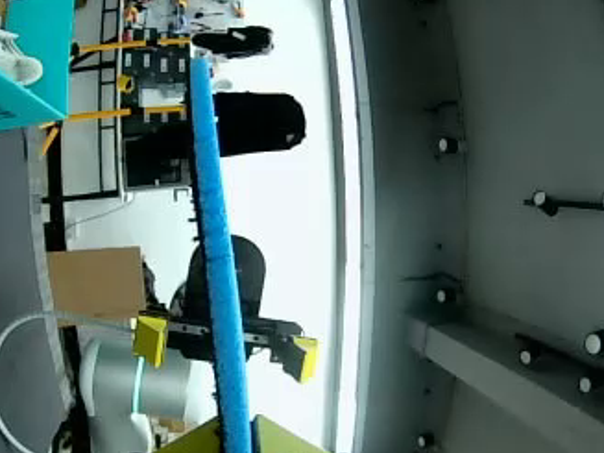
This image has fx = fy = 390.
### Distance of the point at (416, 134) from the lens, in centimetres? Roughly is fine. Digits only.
330

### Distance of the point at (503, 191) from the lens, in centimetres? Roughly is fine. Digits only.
259

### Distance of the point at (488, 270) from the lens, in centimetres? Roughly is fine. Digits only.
277

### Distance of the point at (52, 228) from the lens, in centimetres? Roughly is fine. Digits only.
274

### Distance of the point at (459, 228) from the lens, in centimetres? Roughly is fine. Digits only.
312

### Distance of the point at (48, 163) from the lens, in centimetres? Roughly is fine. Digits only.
274

